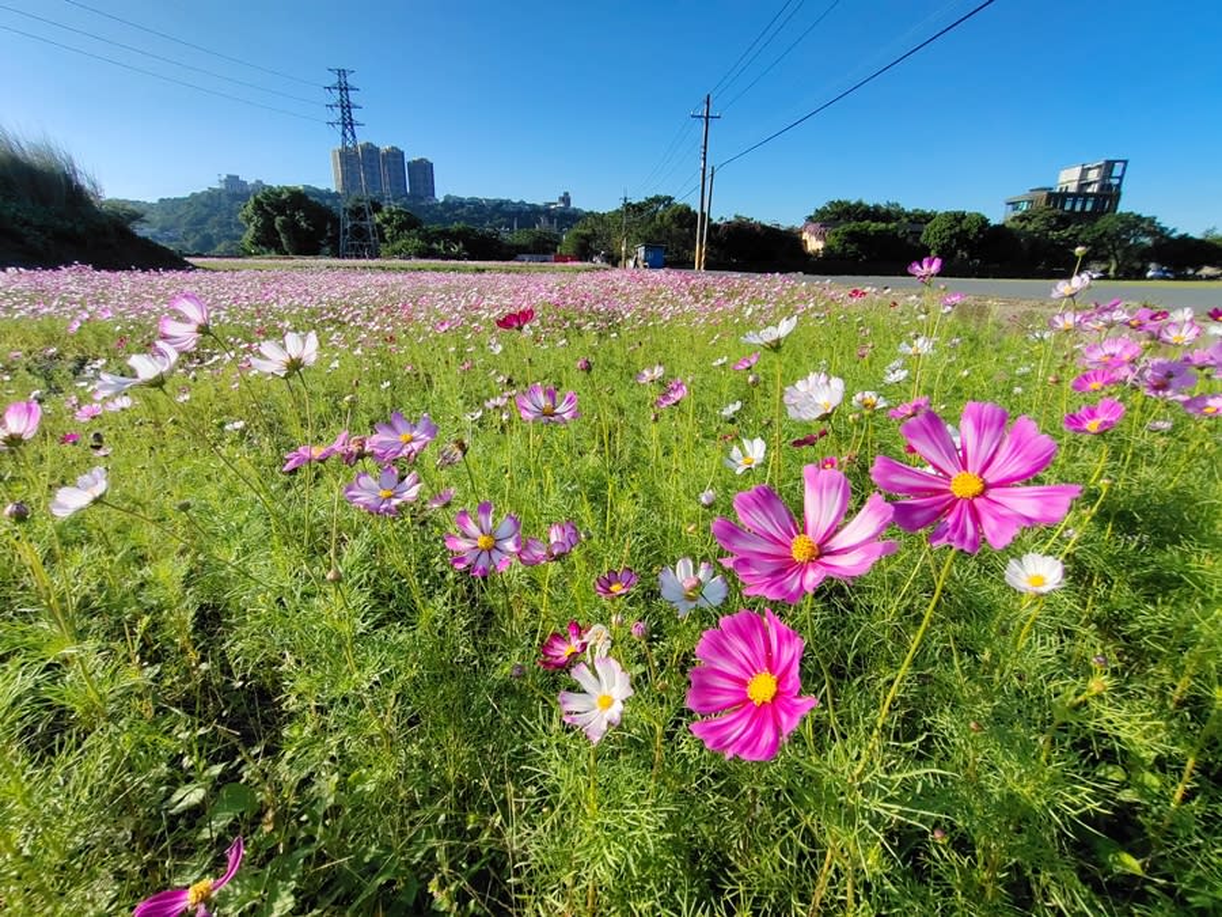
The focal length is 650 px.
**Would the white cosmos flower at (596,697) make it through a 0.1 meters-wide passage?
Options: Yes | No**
Yes

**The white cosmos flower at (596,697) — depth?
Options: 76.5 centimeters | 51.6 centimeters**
51.6 centimeters

